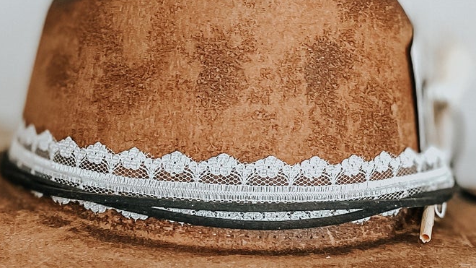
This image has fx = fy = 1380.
**Give the depth of the distressed suede hat @ (x=223, y=170) relative to the camera. In inches, please.**
Seen from the camera, the distressed suede hat @ (x=223, y=170) lies at a depth of 20.5 inches.

**How far is the creased crown @ (x=232, y=43) from me, looking through this camera? In inches, please.**
Looking through the camera, the creased crown @ (x=232, y=43) is about 20.7 inches away.

**I want to know how far the distressed suede hat @ (x=223, y=170) is from the creased crown @ (x=232, y=43). In inches, please.**
The 3D distance between the distressed suede hat @ (x=223, y=170) and the creased crown @ (x=232, y=43) comes to 1.9 inches.

**So how far is the black leather cord band @ (x=226, y=206) from the spot at (x=115, y=50)? In inches, please.**
The spot at (x=115, y=50) lies at a distance from the black leather cord band @ (x=226, y=206) of about 3.0 inches.

**I want to know how far the black leather cord band @ (x=226, y=206) is from the camera. In inches, please.**
In camera coordinates, the black leather cord band @ (x=226, y=206) has a depth of 20.4 inches.

